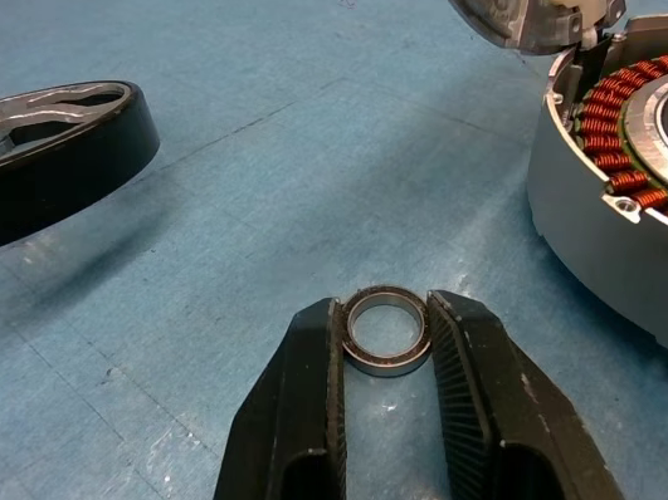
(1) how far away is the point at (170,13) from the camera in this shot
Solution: Depth: 21.5 cm.
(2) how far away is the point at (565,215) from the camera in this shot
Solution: Depth: 9.8 cm.
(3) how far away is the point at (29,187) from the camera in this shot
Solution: Depth: 9.6 cm.
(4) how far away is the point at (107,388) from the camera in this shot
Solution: Depth: 10.4 cm.
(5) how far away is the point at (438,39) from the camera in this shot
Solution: Depth: 18.9 cm.
